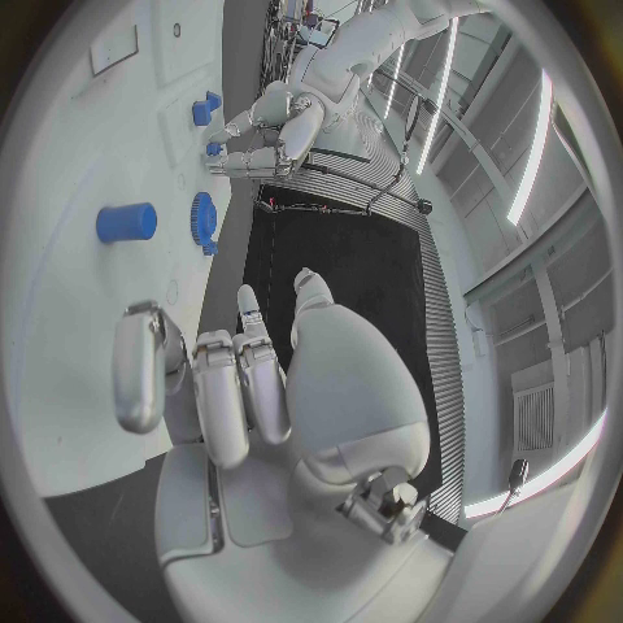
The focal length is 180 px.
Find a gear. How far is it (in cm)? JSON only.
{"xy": [203, 221], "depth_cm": 20.1}
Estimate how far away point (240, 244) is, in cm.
53.8
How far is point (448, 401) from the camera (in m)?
1.14
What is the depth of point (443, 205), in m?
1.94
